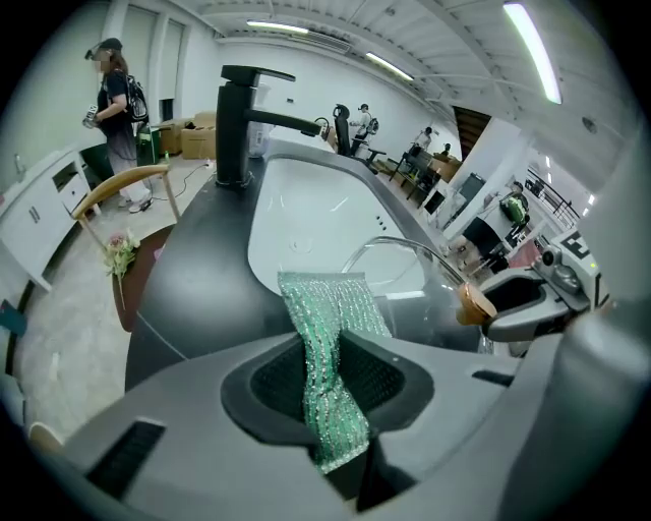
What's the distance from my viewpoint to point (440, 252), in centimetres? 205.4
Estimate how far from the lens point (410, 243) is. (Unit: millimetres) 262
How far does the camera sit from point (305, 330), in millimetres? 85
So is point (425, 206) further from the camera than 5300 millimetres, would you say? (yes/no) No
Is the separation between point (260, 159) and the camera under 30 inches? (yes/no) Yes
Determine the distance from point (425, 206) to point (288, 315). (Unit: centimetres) 346.0
